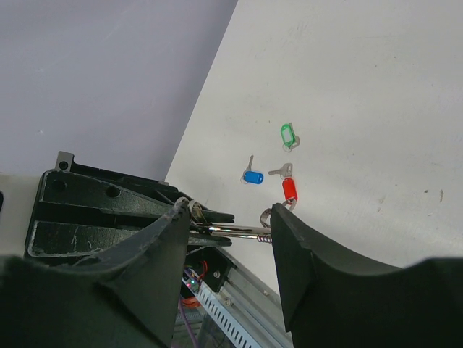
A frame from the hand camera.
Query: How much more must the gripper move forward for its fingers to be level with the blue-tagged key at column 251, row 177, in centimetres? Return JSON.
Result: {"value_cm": 27.1}
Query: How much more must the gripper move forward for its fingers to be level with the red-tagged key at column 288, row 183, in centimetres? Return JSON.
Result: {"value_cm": 22.2}
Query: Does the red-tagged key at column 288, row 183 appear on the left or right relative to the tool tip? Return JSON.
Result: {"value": "right"}
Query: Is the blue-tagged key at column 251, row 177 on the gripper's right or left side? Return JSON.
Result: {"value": "right"}
